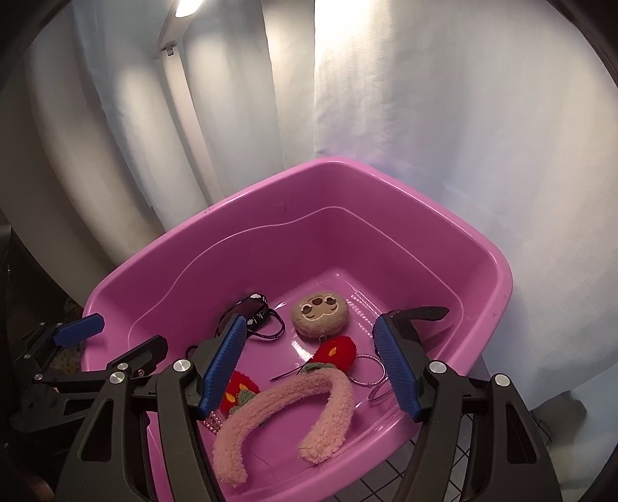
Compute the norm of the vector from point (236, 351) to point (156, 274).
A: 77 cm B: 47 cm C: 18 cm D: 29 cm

C

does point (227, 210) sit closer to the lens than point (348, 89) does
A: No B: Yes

A

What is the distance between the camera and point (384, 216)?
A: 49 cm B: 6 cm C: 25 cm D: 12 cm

C

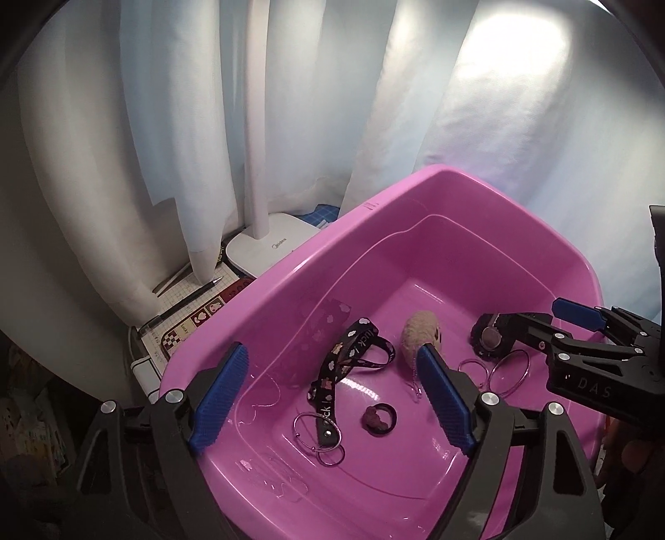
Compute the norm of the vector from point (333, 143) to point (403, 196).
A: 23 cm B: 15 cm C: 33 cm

A

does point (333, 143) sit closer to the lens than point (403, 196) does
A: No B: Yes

A

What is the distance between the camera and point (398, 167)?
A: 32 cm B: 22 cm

A

